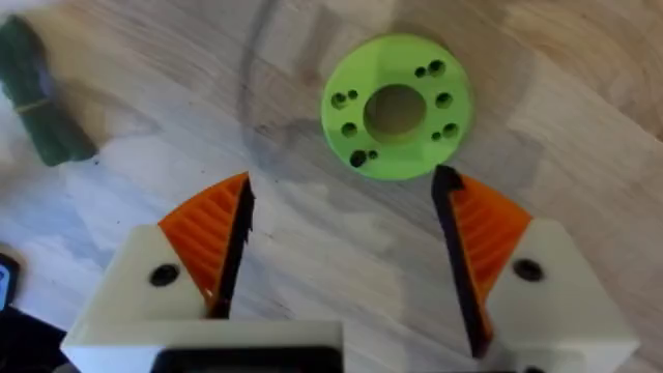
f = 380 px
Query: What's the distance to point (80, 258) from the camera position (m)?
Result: about 0.333 m
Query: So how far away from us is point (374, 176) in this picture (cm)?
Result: about 25.1 cm
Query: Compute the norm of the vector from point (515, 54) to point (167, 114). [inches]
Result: about 9.0 in
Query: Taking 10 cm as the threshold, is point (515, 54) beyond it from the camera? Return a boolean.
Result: true
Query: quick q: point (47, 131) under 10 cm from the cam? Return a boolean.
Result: false
